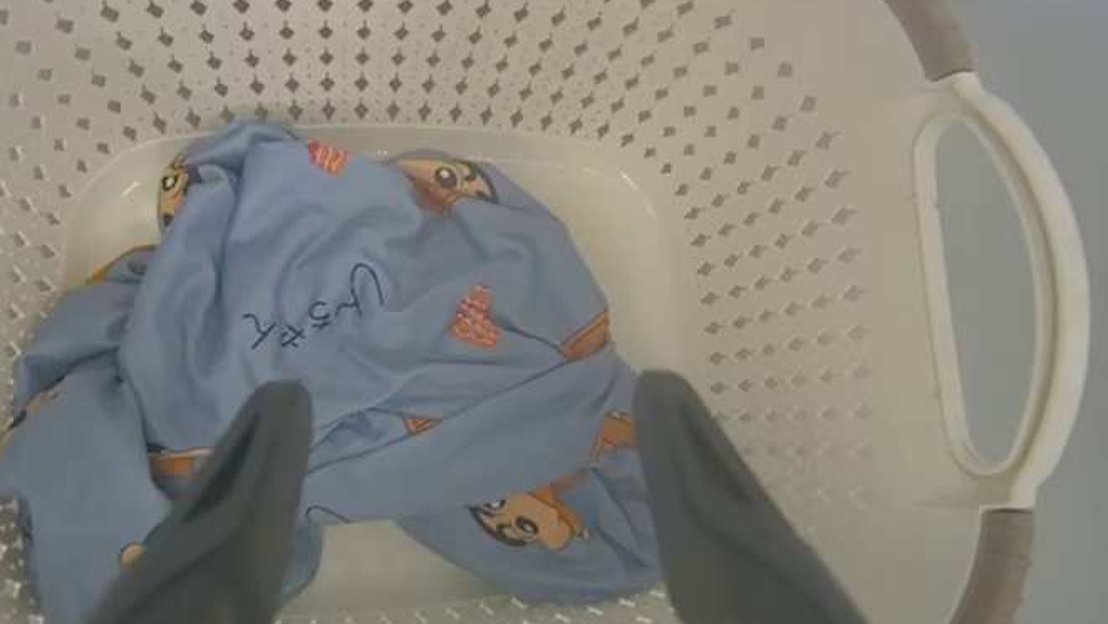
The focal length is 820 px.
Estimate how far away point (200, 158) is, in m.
0.286
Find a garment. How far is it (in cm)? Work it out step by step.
Location: (366, 277)
Edge pixels: (15, 388), (612, 347)
Apparent size = √((612 − 15)² + (388 − 347)²) = 598 px
Physical size ≈ 19.5 cm
Distance from the camera = focal length × physical size ÷ apparent size = 820 × 19.5 ÷ 598 = 26.7 cm
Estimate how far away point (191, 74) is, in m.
0.270
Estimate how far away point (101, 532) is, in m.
0.227
